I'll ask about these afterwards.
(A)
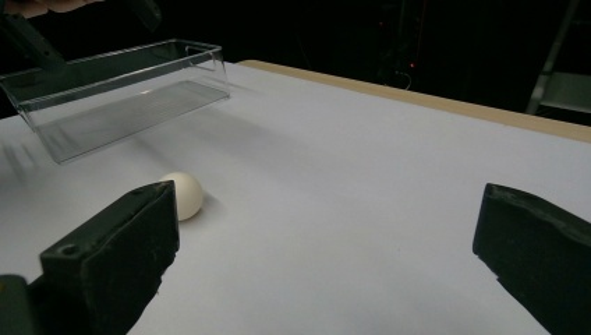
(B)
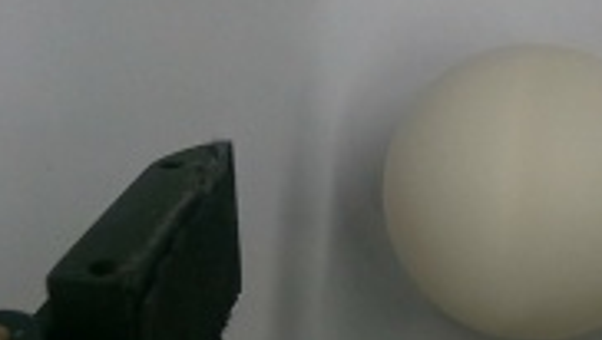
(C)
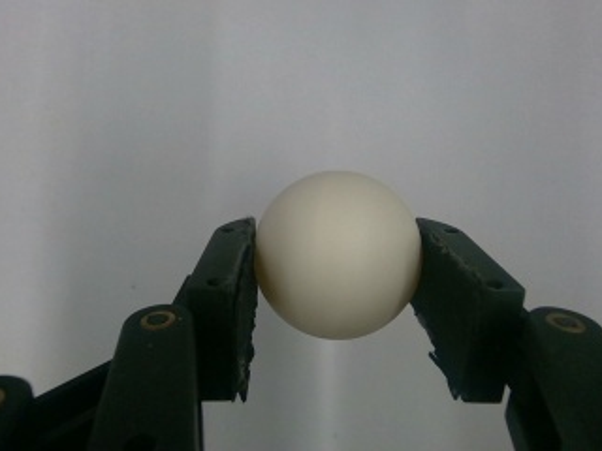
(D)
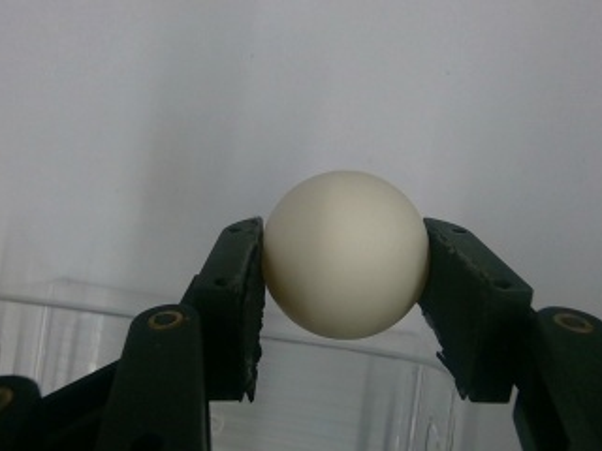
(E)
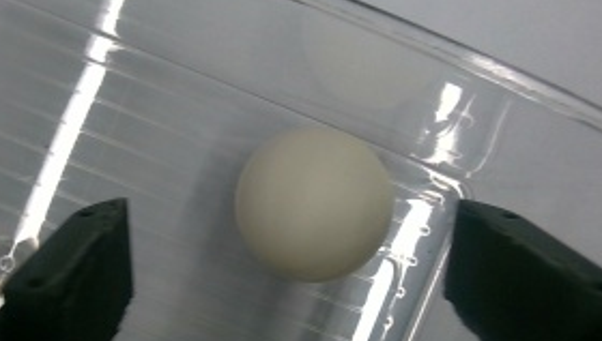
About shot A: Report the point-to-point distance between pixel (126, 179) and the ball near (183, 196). Just about 0.122 m.
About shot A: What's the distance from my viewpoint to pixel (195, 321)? Looks like 0.181 m.
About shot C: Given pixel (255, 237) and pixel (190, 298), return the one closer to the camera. Pretty sure it's pixel (190, 298).
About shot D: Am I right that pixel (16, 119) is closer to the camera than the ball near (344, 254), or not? No
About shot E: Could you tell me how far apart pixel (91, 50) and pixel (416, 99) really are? 0.105 m or so.
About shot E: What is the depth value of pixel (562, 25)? About 0.163 m.
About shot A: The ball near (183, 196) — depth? It's 0.238 m away.
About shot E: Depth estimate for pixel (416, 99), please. Approximately 0.157 m.
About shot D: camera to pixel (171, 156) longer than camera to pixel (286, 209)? Yes
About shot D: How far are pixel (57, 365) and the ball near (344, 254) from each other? Roughly 0.290 m.
